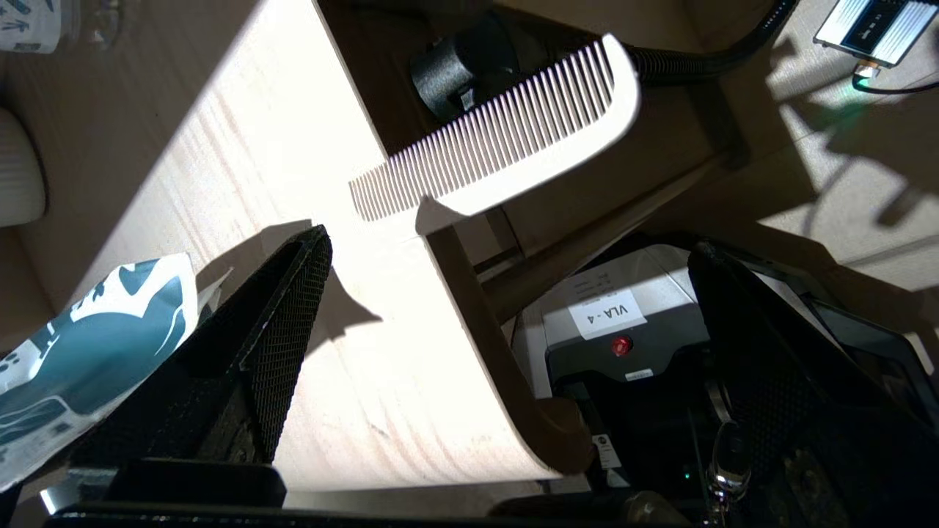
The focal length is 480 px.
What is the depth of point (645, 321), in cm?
67.4
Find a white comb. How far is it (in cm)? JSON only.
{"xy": [526, 136], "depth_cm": 12.7}
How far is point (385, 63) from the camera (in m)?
0.18
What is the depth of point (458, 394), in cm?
17.1
